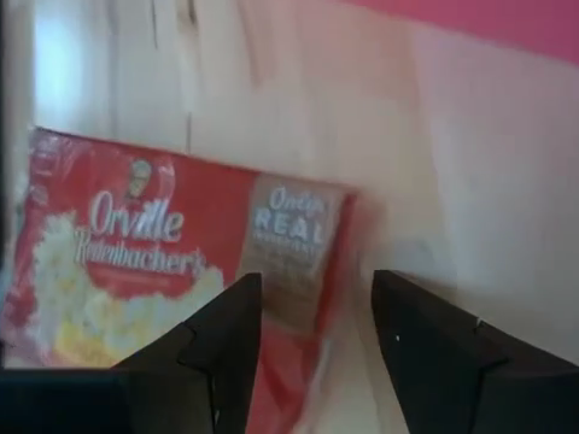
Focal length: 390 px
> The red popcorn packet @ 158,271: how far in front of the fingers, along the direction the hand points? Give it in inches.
1.2 in
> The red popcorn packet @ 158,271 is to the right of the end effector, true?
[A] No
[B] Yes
[A]
